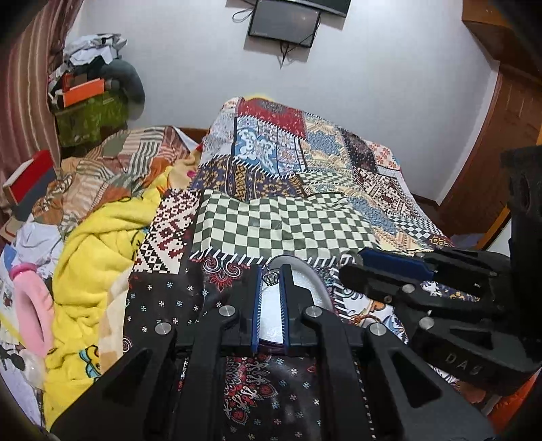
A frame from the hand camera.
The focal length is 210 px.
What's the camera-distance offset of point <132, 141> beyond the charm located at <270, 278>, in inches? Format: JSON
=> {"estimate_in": 20.1}
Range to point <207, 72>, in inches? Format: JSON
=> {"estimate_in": 42.4}
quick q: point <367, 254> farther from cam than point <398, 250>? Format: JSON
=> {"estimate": false}
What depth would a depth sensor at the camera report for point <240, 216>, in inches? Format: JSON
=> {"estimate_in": 10.5}
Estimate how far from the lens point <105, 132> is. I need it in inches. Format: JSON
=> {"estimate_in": 28.6}
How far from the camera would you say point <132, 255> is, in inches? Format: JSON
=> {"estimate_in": 10.4}
